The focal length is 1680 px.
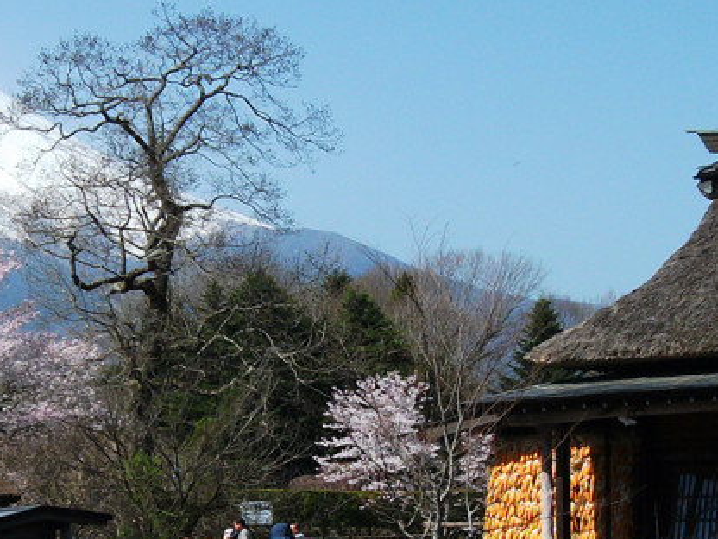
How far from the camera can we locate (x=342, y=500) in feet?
136

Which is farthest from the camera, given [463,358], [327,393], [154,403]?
[327,393]

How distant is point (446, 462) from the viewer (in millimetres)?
29641

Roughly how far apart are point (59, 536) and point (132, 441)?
18781 mm

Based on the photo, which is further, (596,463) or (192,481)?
(192,481)

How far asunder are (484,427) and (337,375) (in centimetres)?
1327

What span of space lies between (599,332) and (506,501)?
313 cm

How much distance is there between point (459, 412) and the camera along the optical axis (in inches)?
1025

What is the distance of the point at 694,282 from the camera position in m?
28.0

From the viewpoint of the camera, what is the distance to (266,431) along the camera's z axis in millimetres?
36953

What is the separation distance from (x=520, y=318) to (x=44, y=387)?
1024 inches

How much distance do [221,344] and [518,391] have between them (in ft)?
56.2

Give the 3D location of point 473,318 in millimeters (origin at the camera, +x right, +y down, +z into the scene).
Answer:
(3166, 1392, 47561)

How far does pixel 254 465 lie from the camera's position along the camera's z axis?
36.8 meters

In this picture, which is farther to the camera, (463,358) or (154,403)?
(154,403)

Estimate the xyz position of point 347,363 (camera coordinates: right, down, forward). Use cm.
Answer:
(-28, 233, 4193)

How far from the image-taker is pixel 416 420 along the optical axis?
137 ft

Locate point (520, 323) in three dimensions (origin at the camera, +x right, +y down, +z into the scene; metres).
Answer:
(5.70, 1.97, 61.07)

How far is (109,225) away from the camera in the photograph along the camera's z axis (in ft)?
135

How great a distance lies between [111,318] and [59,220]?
2.92 m

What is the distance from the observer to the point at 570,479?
26989 mm

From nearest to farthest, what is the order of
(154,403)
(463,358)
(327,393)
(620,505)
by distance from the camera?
(620,505) < (463,358) < (154,403) < (327,393)
